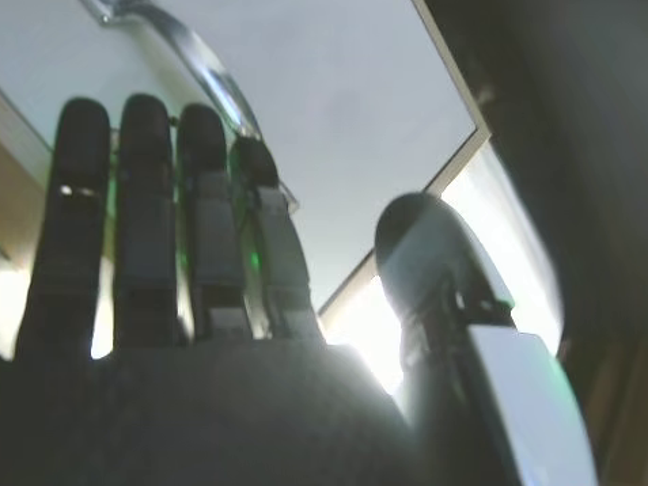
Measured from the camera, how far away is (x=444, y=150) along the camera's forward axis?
34.2 centimetres

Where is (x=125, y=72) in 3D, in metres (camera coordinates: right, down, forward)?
(-0.095, -0.082, 0.211)

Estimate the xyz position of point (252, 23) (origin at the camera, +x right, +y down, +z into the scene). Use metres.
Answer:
(-0.043, -0.129, 0.265)

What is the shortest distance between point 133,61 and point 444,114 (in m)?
0.23

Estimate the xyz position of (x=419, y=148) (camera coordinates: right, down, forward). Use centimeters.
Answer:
(6.9, -6.9, 32.8)

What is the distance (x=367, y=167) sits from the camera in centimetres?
29.8

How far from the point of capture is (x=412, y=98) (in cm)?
33.3

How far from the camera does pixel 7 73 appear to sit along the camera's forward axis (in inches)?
6.97

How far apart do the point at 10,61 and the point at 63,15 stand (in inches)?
1.41

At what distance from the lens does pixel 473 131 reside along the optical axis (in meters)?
0.36

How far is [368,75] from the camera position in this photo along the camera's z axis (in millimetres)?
313

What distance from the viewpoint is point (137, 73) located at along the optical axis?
214 mm

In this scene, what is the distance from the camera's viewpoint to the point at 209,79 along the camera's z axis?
217 mm

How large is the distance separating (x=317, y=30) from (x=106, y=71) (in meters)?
0.14

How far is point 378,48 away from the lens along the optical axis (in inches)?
12.65
